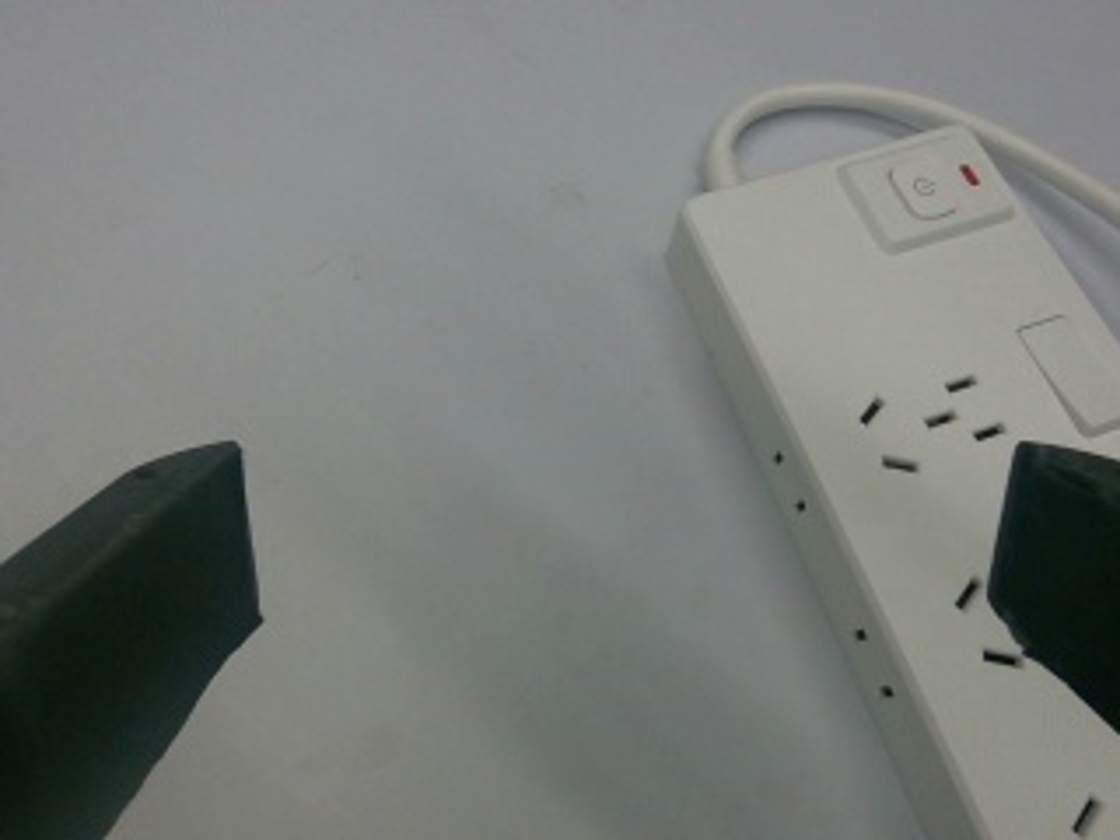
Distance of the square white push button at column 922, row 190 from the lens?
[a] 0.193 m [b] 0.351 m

a

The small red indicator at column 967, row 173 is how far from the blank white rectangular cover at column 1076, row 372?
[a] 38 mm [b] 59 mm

b

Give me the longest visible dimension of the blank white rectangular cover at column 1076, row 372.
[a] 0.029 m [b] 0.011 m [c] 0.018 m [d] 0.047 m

a

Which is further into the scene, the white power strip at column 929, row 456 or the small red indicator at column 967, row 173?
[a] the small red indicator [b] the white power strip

a

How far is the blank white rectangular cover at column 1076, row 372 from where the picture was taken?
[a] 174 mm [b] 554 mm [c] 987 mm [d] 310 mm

a

